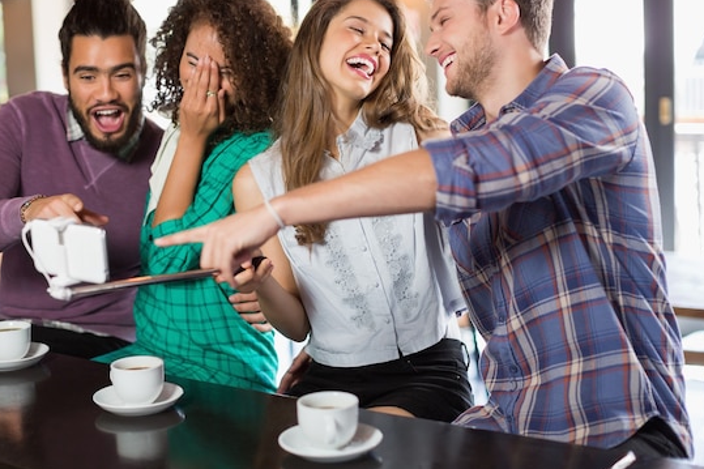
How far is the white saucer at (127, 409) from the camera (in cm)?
165.2
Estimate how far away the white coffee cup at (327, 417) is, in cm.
138.1
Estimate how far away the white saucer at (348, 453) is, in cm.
140.0
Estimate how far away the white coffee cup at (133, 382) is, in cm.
164.2
